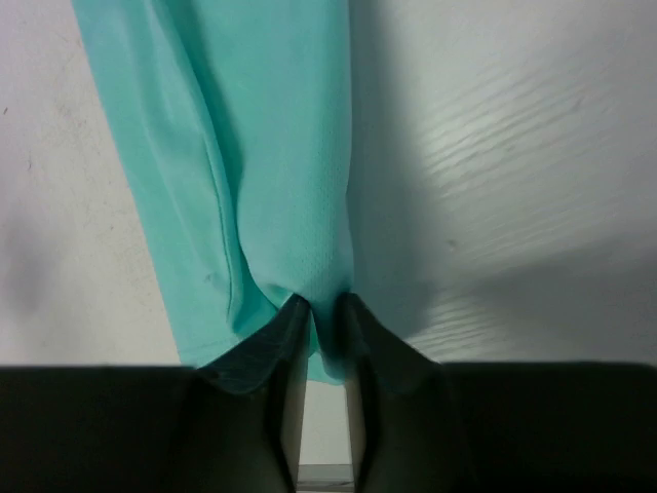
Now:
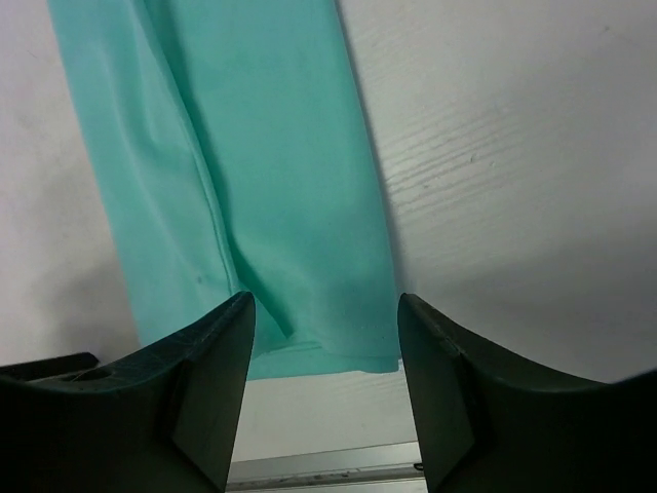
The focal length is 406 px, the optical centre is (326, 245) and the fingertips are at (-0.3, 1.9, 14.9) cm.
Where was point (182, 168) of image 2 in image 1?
[193, 153]
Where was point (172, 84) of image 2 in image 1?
[184, 59]
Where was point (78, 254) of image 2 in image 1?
[121, 244]
